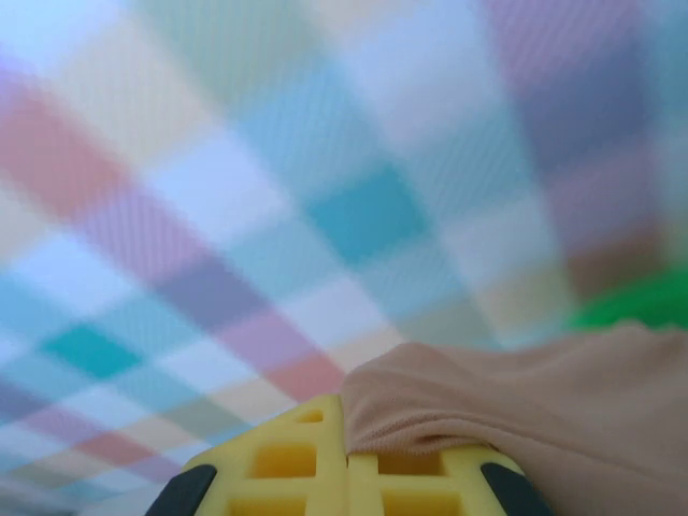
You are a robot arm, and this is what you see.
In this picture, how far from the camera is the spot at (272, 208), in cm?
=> Estimated at 34.5cm.
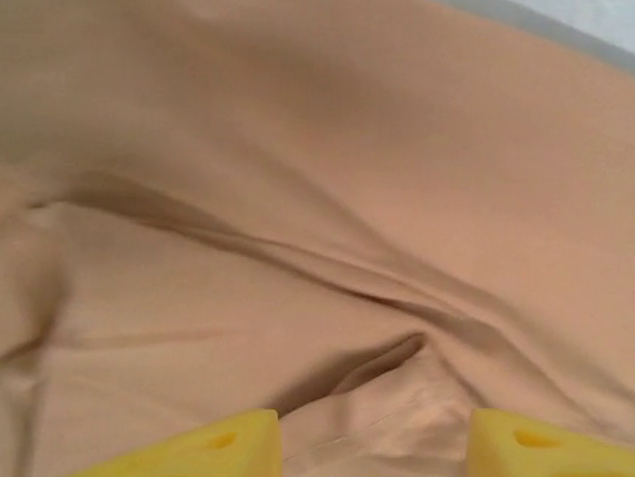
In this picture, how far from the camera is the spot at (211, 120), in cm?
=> Estimated at 15.4cm.
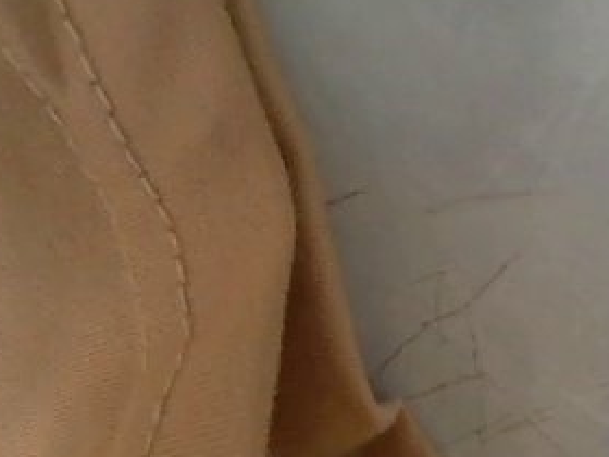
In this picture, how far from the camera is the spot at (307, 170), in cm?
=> Estimated at 7.9cm.
